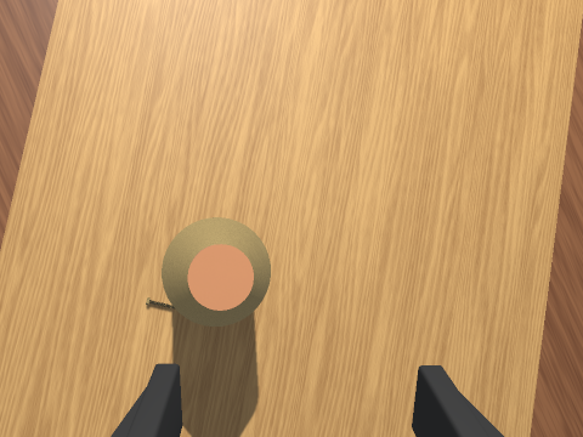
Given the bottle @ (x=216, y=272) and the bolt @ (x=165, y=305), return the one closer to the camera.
The bottle.
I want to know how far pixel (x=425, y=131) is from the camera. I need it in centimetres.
36.4 cm.
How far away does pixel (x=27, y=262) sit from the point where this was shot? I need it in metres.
0.294 m.
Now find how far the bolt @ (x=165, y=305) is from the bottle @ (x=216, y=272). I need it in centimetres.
13.4 cm.
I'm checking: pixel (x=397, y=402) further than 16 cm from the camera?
Yes.
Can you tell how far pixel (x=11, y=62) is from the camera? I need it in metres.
0.299 m.
